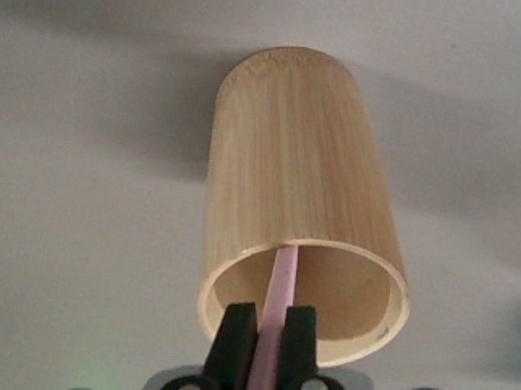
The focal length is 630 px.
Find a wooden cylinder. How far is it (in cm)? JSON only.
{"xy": [295, 177], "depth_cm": 23.7}
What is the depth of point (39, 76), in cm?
30.8
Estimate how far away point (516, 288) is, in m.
0.441
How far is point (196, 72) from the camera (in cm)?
31.3
